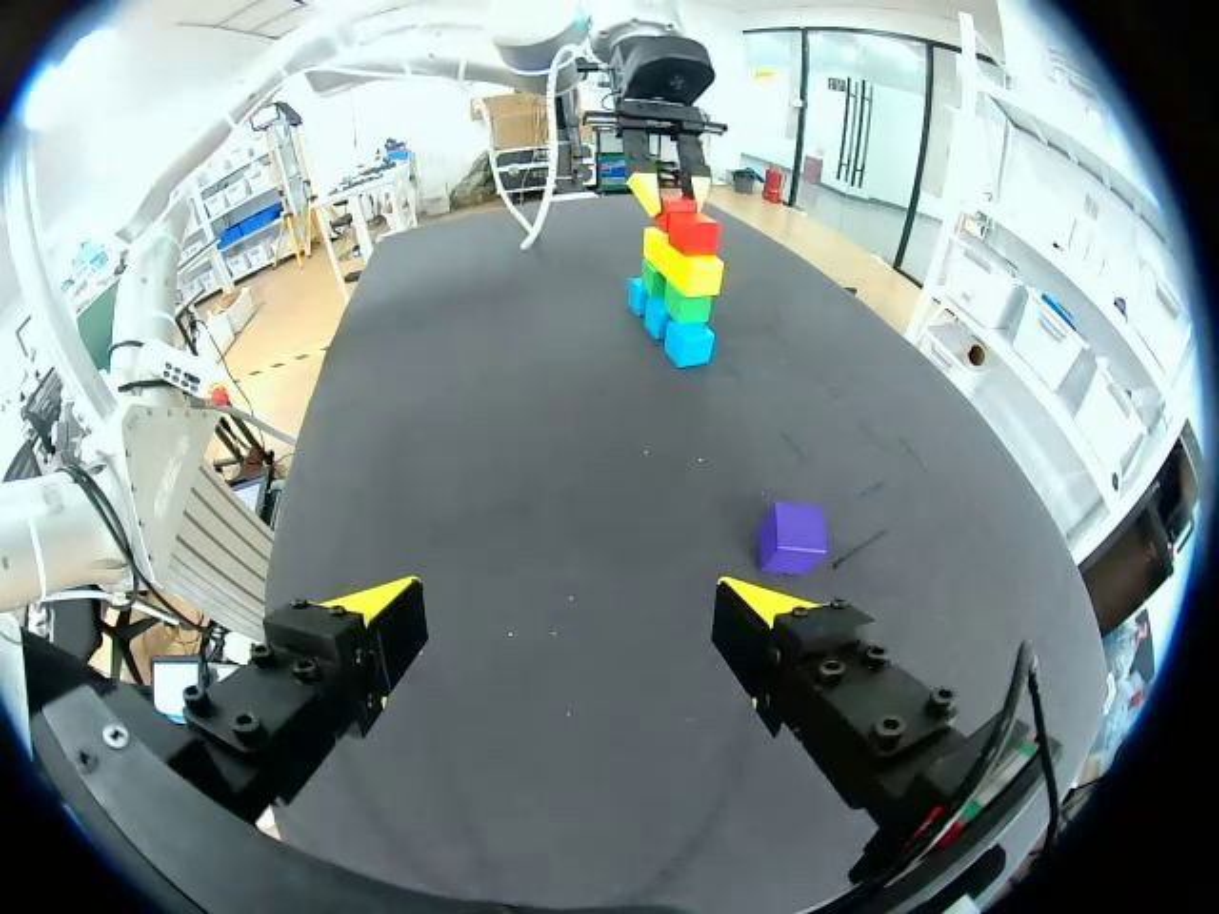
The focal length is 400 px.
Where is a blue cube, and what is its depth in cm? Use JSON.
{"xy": [688, 341], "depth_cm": 31.4}
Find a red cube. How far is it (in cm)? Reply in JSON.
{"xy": [696, 237], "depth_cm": 27.3}
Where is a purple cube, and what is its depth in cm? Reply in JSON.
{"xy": [793, 541], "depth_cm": 18.3}
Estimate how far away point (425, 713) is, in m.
0.158
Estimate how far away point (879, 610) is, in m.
0.176
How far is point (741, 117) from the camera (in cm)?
318.3
